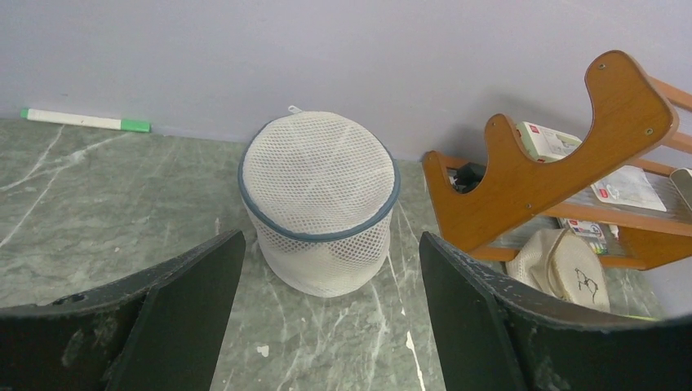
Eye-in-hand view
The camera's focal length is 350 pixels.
depth to the wooden rack: 40.9cm
the laundry bag at pixel (318, 171)_width: 15.1cm
